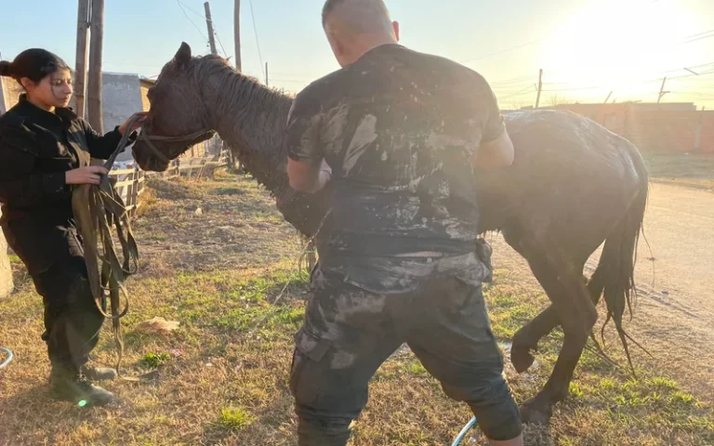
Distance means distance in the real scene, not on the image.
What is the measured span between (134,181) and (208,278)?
4104 millimetres

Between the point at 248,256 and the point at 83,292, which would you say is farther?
the point at 248,256

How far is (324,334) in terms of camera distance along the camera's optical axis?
156 centimetres

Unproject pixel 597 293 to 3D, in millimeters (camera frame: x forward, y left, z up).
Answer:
(3396, -1845, -539)

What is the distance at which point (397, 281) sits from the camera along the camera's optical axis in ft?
4.93

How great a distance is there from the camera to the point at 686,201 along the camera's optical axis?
1126 centimetres

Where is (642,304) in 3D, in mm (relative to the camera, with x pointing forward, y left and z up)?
(4633, -2994, -852)

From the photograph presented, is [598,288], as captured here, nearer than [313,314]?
No

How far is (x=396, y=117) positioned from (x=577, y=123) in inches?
84.1

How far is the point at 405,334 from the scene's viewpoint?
1622 millimetres

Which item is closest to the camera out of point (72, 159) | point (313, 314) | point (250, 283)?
point (313, 314)

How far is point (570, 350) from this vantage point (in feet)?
9.81

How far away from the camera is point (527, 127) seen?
2.98 m

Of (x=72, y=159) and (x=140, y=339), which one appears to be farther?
(x=140, y=339)

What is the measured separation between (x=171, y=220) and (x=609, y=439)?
8.07 meters

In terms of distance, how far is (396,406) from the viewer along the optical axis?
298 cm

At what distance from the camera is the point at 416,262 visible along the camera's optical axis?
4.96 ft

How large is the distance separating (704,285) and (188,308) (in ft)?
19.1

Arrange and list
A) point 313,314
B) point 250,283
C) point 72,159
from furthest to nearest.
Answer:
point 250,283 > point 72,159 > point 313,314

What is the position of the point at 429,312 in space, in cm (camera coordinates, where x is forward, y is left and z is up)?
(158, -26, -32)

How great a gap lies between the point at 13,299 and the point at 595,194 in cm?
550

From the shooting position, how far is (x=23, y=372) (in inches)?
129

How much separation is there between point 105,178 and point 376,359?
2038 mm
